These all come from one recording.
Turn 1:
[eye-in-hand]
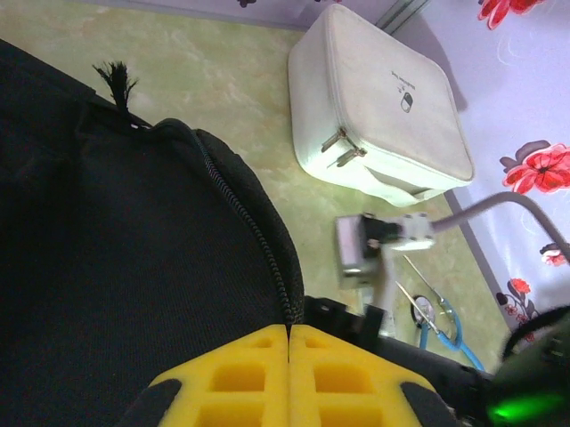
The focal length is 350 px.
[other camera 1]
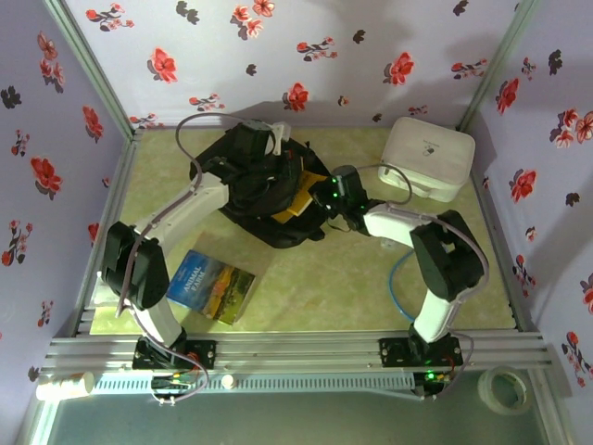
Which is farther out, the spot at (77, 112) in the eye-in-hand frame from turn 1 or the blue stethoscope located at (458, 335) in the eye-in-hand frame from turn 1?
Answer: blue stethoscope located at (458, 335) in the eye-in-hand frame from turn 1
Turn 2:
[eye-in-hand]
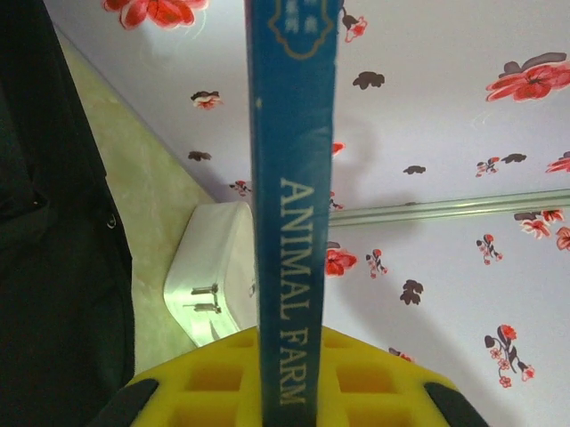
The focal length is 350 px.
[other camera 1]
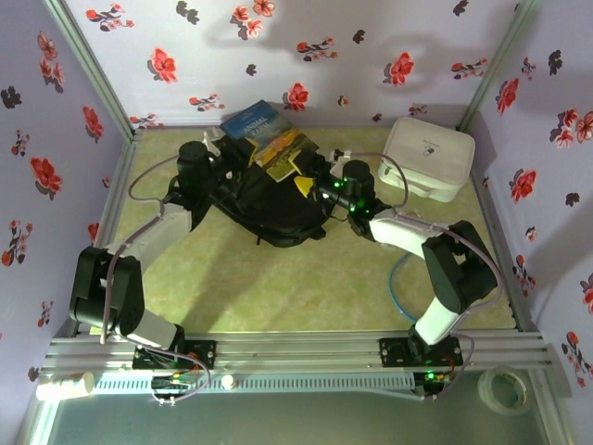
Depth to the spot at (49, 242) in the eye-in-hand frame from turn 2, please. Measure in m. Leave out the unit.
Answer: 0.270
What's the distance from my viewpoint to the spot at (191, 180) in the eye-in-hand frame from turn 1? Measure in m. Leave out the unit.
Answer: 0.274
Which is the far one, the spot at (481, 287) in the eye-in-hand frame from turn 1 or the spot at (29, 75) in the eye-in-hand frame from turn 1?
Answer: spot at (481, 287) in the eye-in-hand frame from turn 1
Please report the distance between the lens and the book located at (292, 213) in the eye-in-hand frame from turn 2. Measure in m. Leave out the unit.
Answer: 0.046
